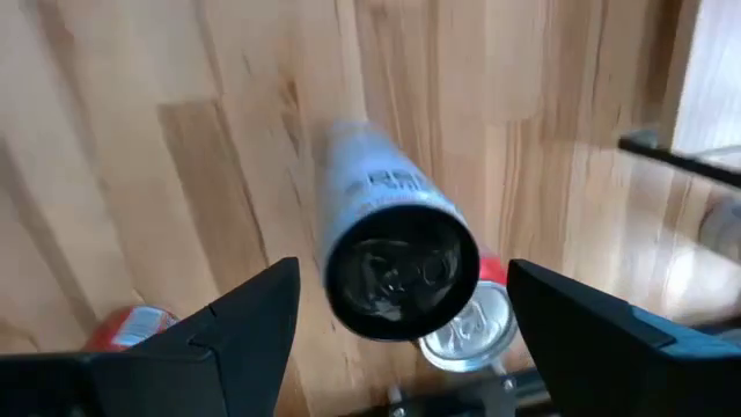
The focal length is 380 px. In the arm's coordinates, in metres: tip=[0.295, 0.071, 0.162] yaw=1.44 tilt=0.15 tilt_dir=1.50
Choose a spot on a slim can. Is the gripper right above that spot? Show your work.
Slim can: at (400, 253)
Spot straight below the gripper: (400, 246)
Offset right in the image: about -0.001 m
Offset up in the image: about -0.002 m
Image right, in the arm's axes = (cos(yaw), sin(yaw)) = (cos(1.44), sin(1.44)) = (0.130, 0.991)
Image up, in the arm's axes = (-sin(yaw), cos(yaw)) = (-0.991, 0.130)
Move = offset right * image right + offset up * image up = -0.001 * (0.130, 0.991) + (-0.002) * (-0.991, 0.130) = (0.002, -0.001) m
Target = tip + move = (0.295, 0.071) + (0.002, -0.001) = (0.297, 0.070) m
Length of the move = sqrt(0.002^2 + (-0.001)^2) = 0.002 m
Lined up (within 0.02 m)? 0.002 < 0.02, so yes
